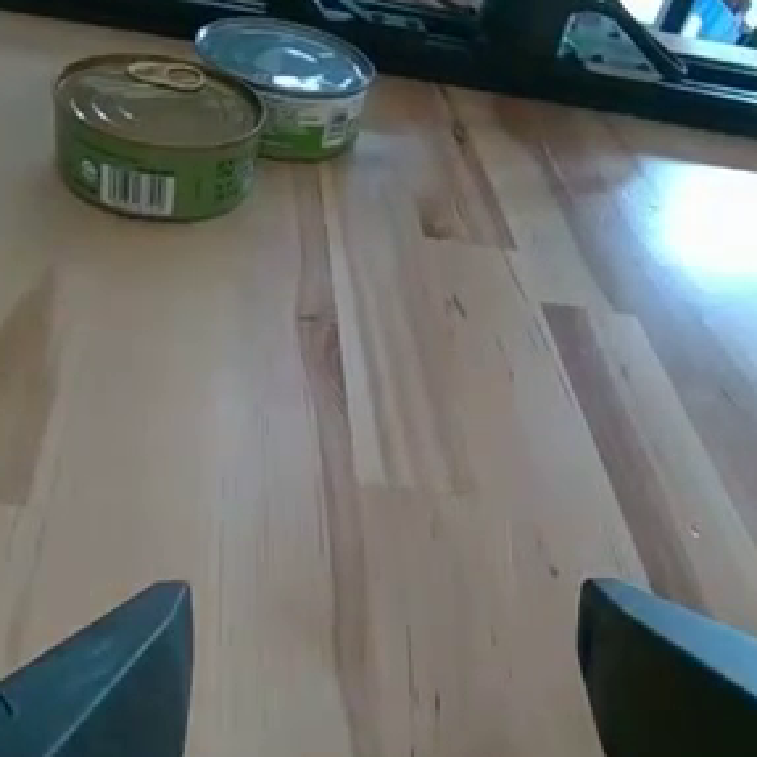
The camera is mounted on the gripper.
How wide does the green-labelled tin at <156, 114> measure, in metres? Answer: Approximately 0.080 m
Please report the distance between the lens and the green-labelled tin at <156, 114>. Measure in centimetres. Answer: Approximately 34.1 cm
